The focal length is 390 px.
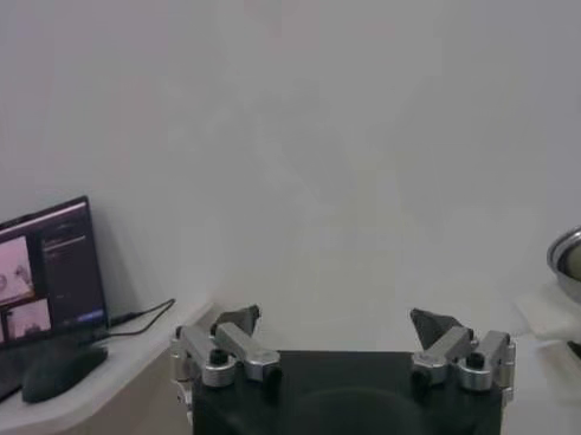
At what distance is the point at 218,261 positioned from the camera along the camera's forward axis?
0.716 metres

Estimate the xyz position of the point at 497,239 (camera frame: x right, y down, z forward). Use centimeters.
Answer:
(33.5, 3.5, 60.5)

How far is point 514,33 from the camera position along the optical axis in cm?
57.3

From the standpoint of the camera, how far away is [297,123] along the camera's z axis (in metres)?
0.662

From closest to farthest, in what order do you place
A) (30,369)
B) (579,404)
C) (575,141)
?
1. (579,404)
2. (30,369)
3. (575,141)

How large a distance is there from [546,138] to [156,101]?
2.148ft

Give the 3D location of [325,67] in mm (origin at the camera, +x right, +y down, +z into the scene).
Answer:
(59, -246, 644)

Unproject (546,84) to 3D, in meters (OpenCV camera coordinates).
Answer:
(0.391, -0.204, 0.569)

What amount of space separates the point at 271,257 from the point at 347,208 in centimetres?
15.9

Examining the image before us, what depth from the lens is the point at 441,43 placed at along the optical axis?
59.9 centimetres

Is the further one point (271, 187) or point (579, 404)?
point (271, 187)

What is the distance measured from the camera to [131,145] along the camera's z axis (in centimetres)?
73.5

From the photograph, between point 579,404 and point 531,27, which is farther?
point 531,27

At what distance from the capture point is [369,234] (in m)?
0.650

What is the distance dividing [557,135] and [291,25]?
459mm

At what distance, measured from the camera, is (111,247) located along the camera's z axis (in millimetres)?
761

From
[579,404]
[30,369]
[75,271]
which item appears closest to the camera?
[579,404]

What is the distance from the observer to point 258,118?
0.677 meters

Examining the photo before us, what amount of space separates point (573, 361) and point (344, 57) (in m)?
0.525

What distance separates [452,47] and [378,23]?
0.124 meters

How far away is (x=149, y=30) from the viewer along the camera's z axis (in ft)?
2.329

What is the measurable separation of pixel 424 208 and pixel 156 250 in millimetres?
485

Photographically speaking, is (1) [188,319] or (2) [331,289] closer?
(1) [188,319]
